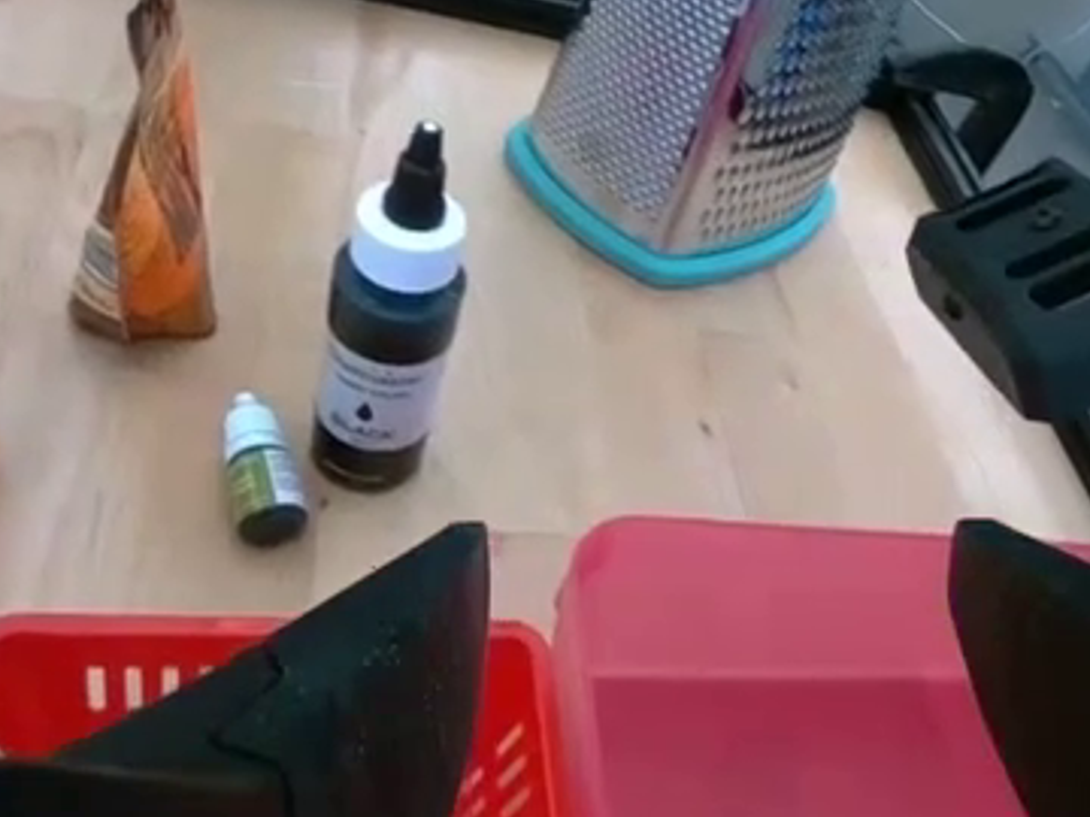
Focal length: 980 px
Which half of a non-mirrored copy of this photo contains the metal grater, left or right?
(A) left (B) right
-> B
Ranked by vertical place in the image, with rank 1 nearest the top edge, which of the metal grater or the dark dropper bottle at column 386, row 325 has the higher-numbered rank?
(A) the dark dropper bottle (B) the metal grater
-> A
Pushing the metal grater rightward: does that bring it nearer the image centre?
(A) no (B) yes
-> A
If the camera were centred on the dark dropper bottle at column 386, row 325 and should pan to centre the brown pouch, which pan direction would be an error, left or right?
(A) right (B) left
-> A
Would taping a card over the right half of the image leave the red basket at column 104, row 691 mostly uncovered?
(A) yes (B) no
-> A
